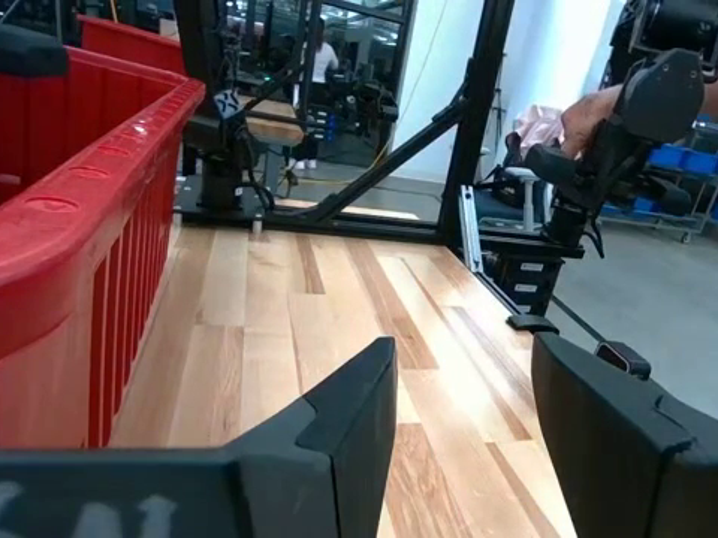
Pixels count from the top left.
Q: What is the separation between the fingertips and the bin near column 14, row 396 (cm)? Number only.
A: 11.5
